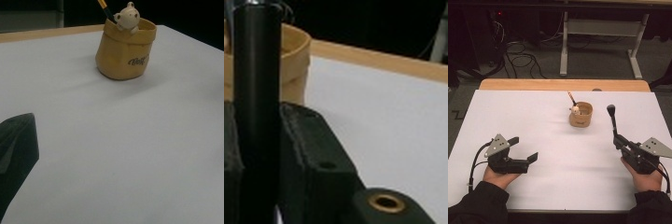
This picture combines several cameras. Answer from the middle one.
Query: How far does the camera sit from the spot at pixel (263, 27) in inches?
Result: approx. 3.4 in
Query: If I drew a straight line from the spot at pixel (431, 127) to the spot at pixel (326, 188), how long would it be in inches?
Result: approx. 10.8 in
Query: Depth to the spot at pixel (326, 188), please. (in inches)
Result: approx. 3.0 in
Query: distance from camera to the spot at pixel (433, 27) in inches?
Result: approx. 72.7 in
Query: Can you tell how far the spot at pixel (230, 156) is from the camera in inches?
Result: approx. 3.0 in
